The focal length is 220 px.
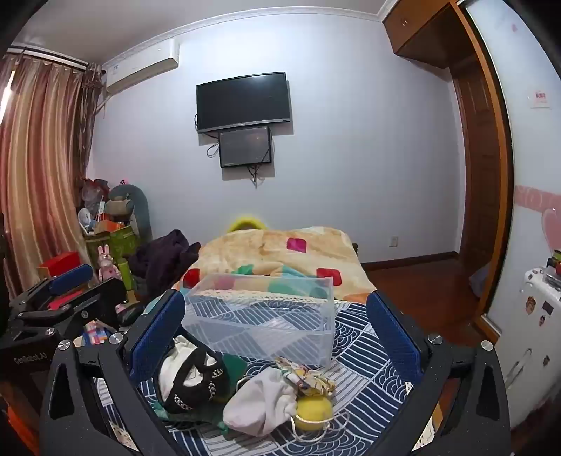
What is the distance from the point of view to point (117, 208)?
1525mm

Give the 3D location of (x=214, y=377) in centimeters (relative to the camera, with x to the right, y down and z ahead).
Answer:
(-6.2, 14.9, 18.3)

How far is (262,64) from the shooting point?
1378mm

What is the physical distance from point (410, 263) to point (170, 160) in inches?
93.67

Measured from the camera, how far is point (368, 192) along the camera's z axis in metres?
1.631

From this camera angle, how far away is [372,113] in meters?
1.448

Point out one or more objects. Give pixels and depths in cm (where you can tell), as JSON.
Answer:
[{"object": "black-and-white garment", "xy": [189, 379], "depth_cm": 18.3}, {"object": "blue patterned bedspread", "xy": [365, 379], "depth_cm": 22.7}, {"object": "dark garment", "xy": [165, 260], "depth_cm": 81.9}, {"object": "yellow ball", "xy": [314, 412], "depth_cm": 16.6}, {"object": "cream quilt", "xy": [281, 253], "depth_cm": 84.4}, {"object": "empty clear plastic box", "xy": [263, 316]}]

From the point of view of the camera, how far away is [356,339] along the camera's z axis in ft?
1.018

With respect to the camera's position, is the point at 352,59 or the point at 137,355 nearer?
the point at 137,355

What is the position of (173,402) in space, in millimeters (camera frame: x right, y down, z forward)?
(-101, 169, 149)

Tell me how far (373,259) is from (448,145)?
137.7cm

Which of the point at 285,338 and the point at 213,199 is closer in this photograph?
the point at 285,338

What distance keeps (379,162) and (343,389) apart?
5.671 feet

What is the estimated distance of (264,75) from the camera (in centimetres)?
135.0

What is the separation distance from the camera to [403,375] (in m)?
0.067

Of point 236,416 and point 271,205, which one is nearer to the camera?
point 236,416

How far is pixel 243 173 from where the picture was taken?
163.5cm

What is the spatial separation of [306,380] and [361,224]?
1679 millimetres
